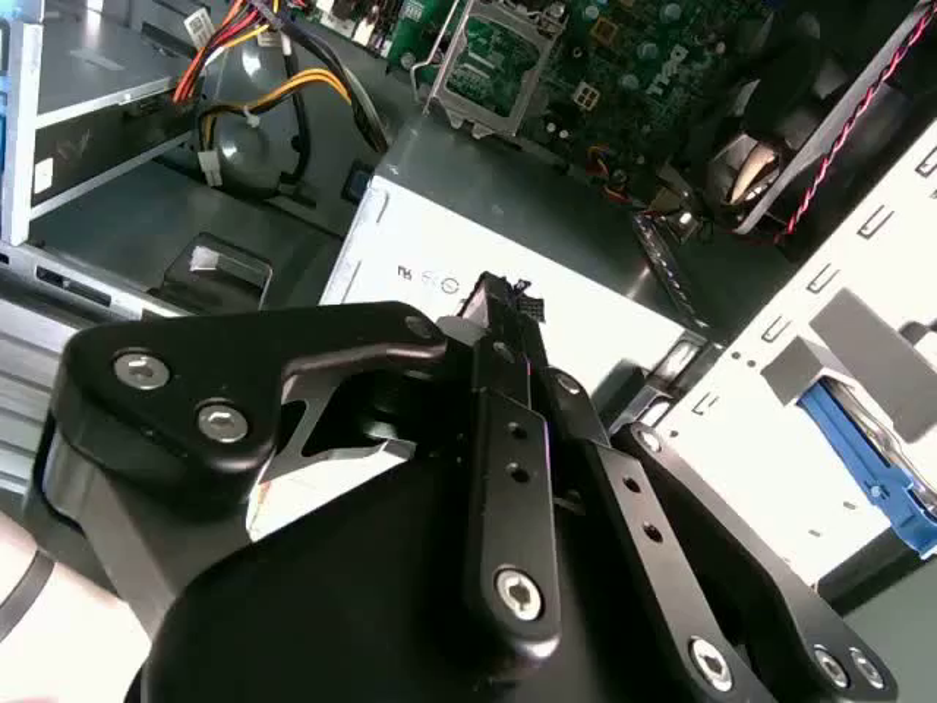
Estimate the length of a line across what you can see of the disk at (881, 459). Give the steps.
True size ~ 2.8 cm
Opposite edges: (856, 480), (896, 449)
Size in pixels = sqrt((896 - 856)**2 + (480 - 449)**2) = 51 px
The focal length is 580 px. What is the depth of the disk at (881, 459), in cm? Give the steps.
Distance from the camera = focal length * true size / size in pixels = 580 * 2.8 / 51 = 31.8 cm
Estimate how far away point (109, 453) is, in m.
0.067
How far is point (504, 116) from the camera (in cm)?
30.0
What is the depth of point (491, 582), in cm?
6.2
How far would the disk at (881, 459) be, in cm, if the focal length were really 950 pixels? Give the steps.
Distance from the camera = focal length * true size / size in pixels = 950 * 2.8 / 51 = 52.2 cm
